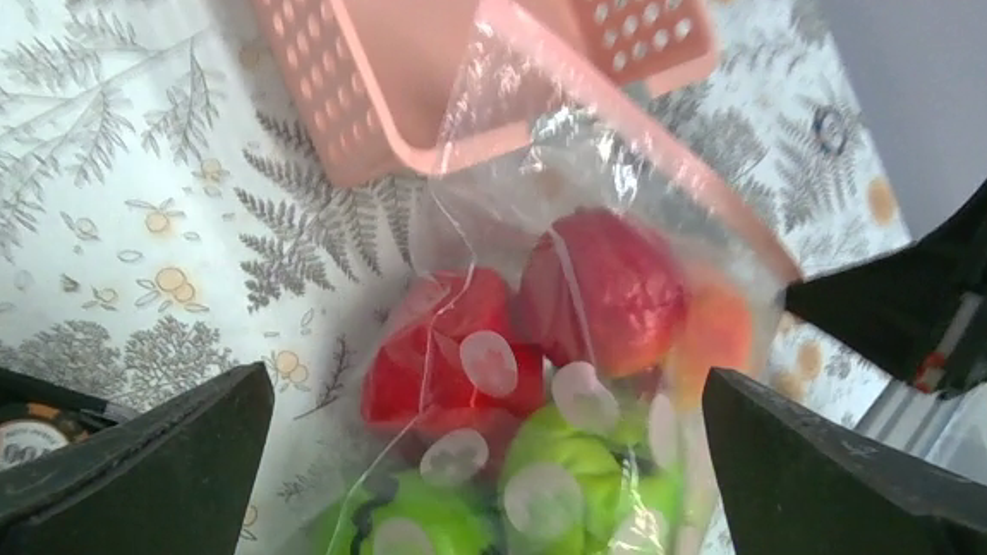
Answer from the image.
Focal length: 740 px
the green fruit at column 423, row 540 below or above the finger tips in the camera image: below
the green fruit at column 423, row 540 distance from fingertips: 9.1 centimeters
